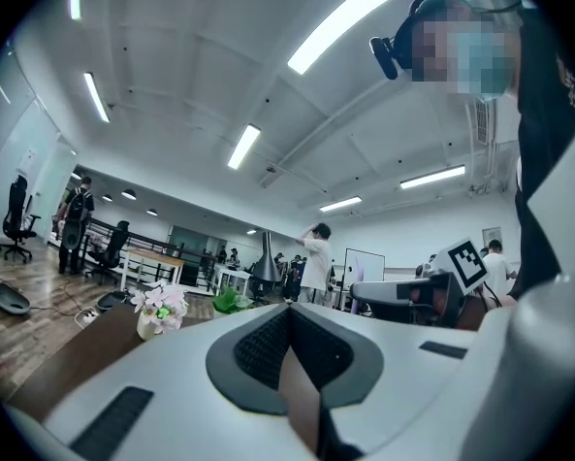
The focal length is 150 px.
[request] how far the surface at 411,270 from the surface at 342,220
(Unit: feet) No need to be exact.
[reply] 9 feet.
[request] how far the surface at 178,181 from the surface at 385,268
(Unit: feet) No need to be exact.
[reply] 20 feet.
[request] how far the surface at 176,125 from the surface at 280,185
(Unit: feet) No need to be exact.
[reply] 11 feet.
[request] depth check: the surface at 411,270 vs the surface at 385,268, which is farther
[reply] The surface at 385,268.
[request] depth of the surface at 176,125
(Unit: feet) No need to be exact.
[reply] 8 feet.
